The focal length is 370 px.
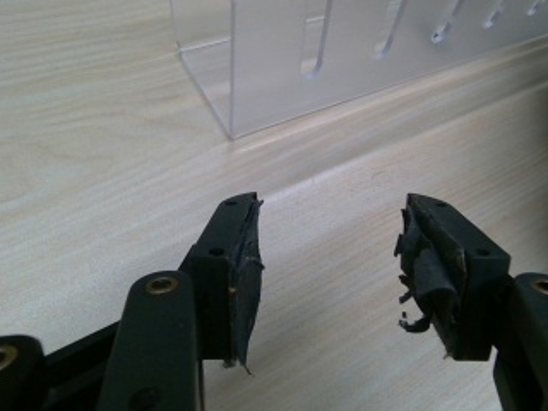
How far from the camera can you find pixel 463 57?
209 millimetres

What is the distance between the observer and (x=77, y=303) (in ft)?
0.43

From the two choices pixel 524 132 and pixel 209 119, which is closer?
pixel 209 119

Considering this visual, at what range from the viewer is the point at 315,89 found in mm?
170

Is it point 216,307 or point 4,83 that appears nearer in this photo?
point 216,307

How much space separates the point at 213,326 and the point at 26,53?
18.4 cm

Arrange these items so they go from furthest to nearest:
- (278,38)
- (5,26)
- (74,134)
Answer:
(5,26) → (74,134) → (278,38)

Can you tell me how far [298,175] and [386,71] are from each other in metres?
0.07

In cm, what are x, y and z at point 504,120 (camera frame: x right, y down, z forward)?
(13.4, -4.9, 20.5)

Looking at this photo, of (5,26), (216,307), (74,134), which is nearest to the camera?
(216,307)

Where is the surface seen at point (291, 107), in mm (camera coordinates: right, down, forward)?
(9, -46, 173)

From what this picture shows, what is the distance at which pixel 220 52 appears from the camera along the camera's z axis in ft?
0.67

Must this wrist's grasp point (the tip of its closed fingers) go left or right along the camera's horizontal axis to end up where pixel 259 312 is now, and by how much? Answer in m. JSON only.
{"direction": "left", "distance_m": 0.024}

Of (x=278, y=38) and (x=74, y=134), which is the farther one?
(x=74, y=134)

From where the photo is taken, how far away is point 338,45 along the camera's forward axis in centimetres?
15.0

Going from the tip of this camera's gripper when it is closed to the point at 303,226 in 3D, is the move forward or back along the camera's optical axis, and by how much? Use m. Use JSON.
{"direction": "forward", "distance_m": 0.044}

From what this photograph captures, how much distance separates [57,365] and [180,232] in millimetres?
87

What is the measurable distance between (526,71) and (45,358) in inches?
11.40

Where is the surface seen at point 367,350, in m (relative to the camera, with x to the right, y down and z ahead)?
(0.034, 0.053, 0.133)

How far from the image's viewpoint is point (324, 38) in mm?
144

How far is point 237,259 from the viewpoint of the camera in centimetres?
7.7

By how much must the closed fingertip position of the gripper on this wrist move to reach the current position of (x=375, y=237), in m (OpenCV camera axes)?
(0.025, 0.007, 0.046)

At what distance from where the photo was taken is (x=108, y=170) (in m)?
0.16

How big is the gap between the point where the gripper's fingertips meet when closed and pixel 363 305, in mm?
47

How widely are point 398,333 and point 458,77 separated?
164 mm

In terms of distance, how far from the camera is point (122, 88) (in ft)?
0.60
